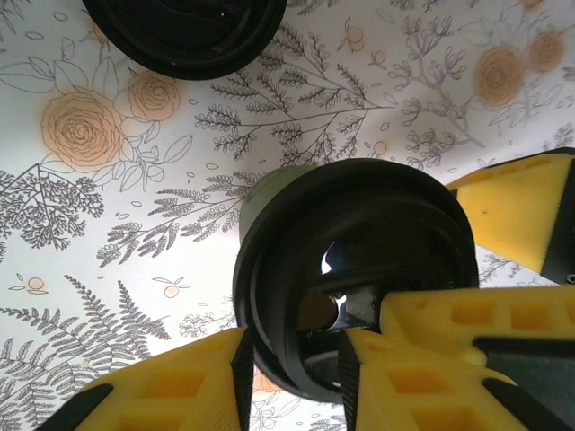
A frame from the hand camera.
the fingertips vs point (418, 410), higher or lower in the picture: Higher.
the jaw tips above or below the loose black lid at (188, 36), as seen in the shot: Below.
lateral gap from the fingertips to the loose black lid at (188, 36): Left 5.3 cm.
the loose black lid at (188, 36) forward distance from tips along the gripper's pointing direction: 12.3 cm.
